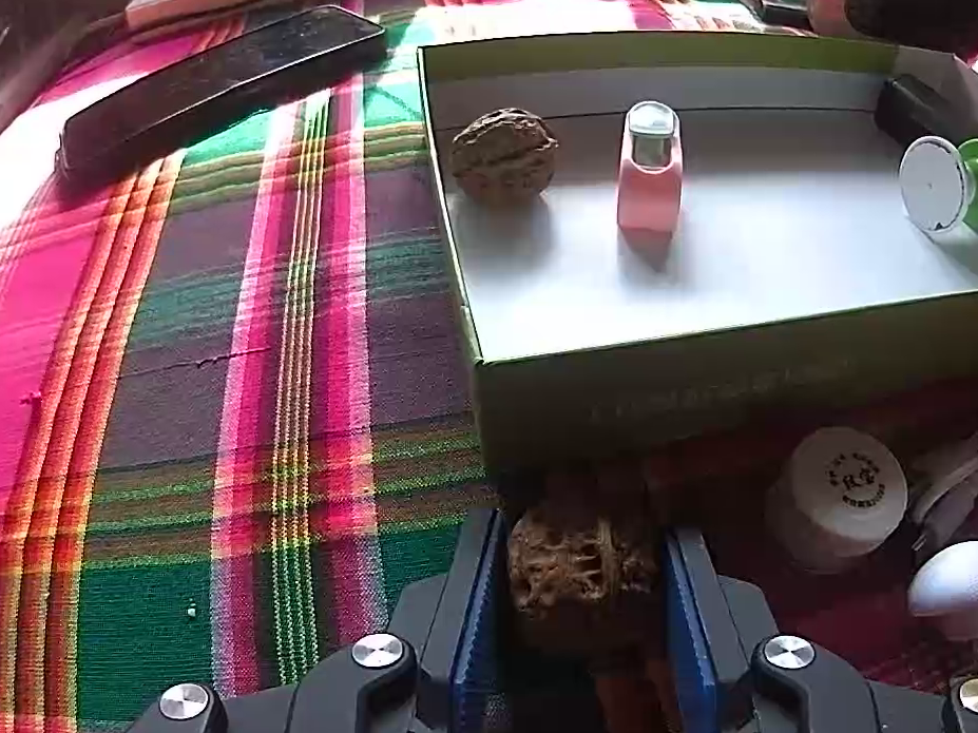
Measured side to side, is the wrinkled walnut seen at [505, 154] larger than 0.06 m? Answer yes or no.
no
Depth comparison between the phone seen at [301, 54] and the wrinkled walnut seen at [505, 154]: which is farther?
I think the phone.
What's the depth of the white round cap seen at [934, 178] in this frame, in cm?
Roughly 19.2 cm from the viewpoint.
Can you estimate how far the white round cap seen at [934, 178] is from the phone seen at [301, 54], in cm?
approx 26.4 cm
